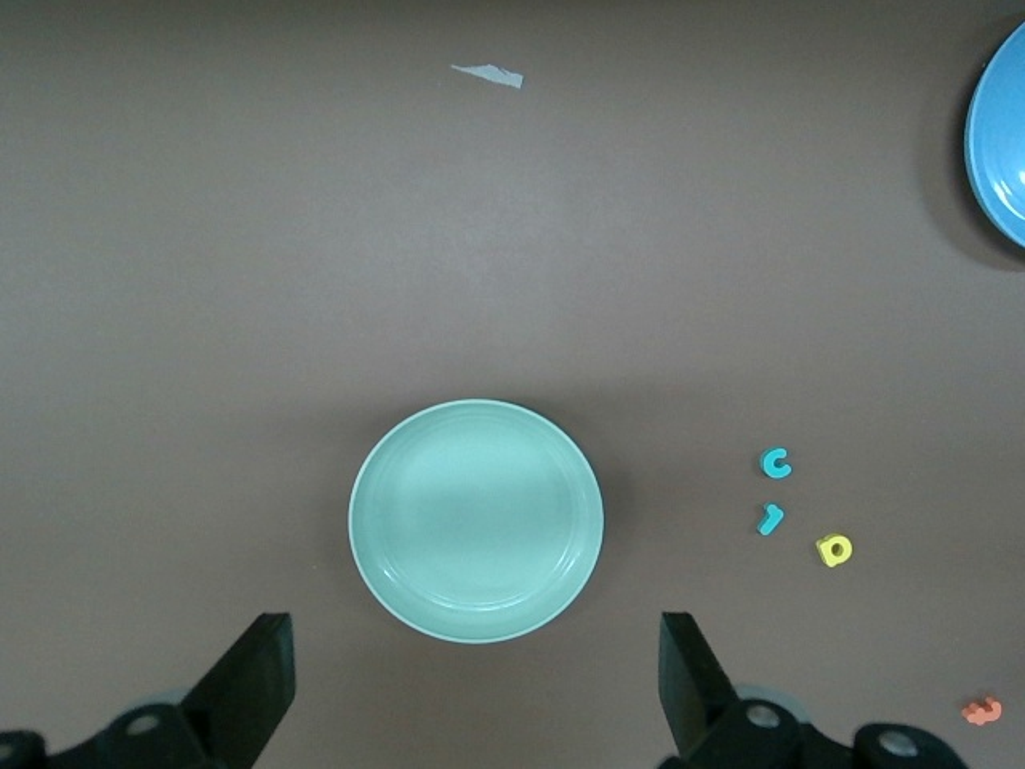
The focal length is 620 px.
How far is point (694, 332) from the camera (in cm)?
49.5
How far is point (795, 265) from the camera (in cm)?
49.0
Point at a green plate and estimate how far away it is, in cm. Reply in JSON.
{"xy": [474, 505], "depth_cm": 50.2}
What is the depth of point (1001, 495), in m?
0.52
